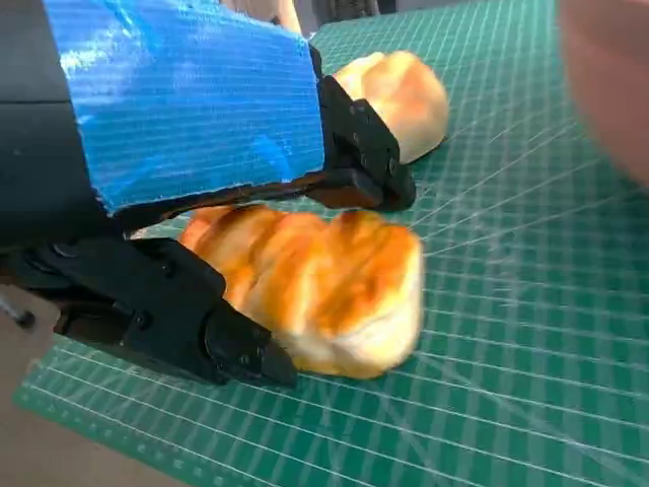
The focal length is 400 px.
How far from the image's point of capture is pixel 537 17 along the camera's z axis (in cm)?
31.6

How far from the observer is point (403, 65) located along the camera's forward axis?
21.6cm

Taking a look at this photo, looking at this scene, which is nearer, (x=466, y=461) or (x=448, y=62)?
(x=466, y=461)

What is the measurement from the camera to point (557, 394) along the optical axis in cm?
12.7

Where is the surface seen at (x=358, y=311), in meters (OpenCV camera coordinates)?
(0.011, 0.021, 0.125)

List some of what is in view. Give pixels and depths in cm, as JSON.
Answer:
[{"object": "browner roll", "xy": [315, 285], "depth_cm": 13.6}]

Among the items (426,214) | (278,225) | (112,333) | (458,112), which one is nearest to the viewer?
(112,333)

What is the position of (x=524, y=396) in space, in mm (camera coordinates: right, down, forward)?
(66, 49, 130)

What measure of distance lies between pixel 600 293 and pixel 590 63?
8.1 centimetres

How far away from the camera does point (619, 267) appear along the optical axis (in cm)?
15.2

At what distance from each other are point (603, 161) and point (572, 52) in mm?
83

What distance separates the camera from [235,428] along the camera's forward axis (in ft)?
0.49

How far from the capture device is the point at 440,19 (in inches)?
14.47

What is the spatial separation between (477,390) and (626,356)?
4.9 cm

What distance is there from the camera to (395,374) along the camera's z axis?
0.480 ft

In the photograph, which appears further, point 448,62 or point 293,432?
point 448,62

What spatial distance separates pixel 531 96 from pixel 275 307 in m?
0.21

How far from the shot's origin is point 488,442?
123mm
